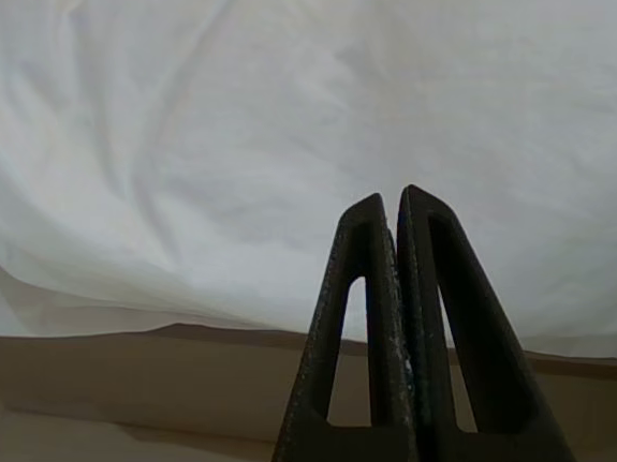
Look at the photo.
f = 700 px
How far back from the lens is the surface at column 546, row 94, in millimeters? Approximately 348 mm.
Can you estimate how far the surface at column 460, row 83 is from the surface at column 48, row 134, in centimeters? Around 21.8 cm, point to point.
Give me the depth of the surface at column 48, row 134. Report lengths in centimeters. I'd estimate 37.7 cm.
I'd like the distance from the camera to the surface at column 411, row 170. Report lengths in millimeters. The surface at column 411, row 170 sits about 367 mm away.
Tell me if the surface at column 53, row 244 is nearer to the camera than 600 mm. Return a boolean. True
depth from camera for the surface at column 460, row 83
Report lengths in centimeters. 36.0 cm or so.
